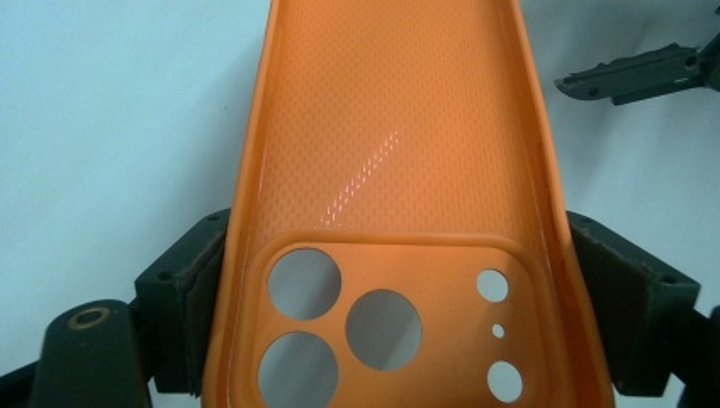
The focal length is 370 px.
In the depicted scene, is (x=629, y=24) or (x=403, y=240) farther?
(x=629, y=24)

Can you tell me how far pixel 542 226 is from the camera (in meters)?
0.081

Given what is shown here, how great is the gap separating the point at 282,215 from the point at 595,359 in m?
0.066

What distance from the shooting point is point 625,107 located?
0.189 metres

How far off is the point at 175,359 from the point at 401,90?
0.078m

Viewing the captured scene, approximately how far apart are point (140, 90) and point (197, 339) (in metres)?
0.152

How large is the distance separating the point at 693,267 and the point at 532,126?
5.56 inches

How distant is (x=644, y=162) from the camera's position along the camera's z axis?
0.590ft

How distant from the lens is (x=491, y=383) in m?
0.143

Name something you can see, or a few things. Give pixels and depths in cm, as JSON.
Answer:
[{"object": "orange phone case", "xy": [391, 204], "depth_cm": 8.3}]

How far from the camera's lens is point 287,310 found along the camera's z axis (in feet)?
0.478

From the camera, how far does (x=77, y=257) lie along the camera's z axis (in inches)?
5.75

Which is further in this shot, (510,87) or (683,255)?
(683,255)

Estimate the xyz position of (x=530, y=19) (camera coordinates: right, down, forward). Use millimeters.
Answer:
(94, -102, 202)

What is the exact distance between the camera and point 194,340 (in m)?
0.063

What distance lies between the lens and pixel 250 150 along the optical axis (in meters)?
0.081

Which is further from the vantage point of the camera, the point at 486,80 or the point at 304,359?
the point at 304,359

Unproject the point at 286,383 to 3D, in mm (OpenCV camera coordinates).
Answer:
(-28, 67, 137)
